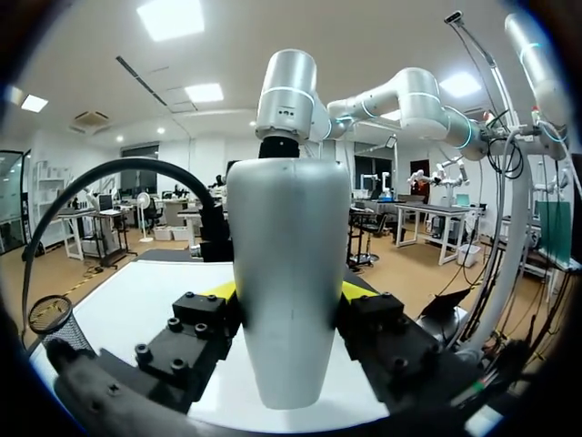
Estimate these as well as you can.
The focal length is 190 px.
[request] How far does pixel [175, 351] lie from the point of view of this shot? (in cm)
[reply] 5
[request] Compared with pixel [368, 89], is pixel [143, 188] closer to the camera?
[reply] No
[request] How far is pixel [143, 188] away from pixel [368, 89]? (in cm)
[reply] 606
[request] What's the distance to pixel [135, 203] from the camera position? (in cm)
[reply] 357
